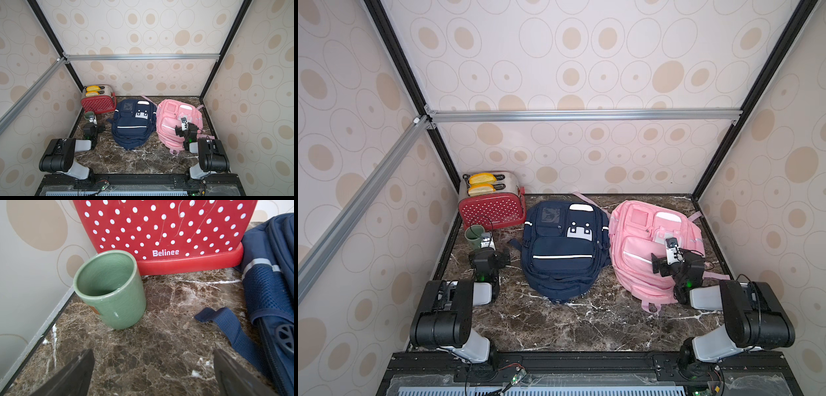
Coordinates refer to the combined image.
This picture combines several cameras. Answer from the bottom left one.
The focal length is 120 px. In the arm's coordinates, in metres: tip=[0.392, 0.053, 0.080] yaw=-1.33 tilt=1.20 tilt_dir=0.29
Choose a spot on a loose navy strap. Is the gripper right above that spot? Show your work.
Loose navy strap: pixel (231, 326)
Going straight down, the gripper lands at: (159, 372)
Gap right in the picture ≈ 0.096 m
Gap up in the picture ≈ 0.042 m
Picture right, in the arm's axes = (cos(yaw), sin(yaw)) = (cos(-1.33), sin(-1.33)) = (0.238, -0.971)
Picture up, in the arm's axes = (-sin(yaw), cos(yaw)) = (0.971, 0.238)
Move = gap right × picture right + gap up × picture up = 0.096 × (0.238, -0.971) + 0.042 × (0.971, 0.238) = (0.064, -0.083) m
New position = tip + move = (0.392, 0.053) + (0.064, -0.083) = (0.456, -0.030) m
Distance to move = √(0.064² + (-0.083)²) = 0.105 m
Lined up (within 0.02 m)? 0.105 ≥ 0.02, so no
